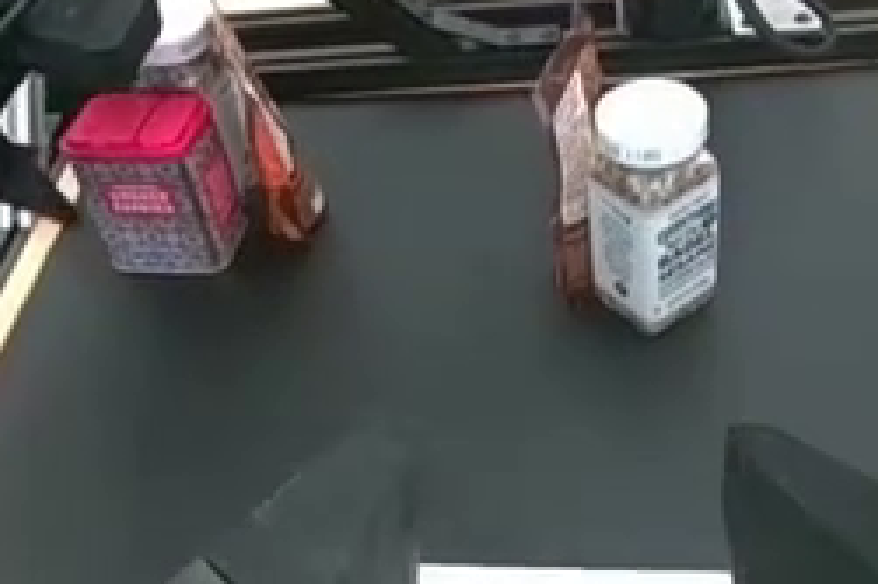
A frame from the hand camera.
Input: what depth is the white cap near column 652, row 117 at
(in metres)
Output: 0.457 metres from the camera.
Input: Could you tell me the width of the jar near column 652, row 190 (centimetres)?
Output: About 5.3 centimetres, judging by the image.
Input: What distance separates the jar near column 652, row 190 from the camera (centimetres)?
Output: The camera is 45.7 centimetres from the jar near column 652, row 190.
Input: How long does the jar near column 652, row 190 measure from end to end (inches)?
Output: Somewhere around 4.4 inches.
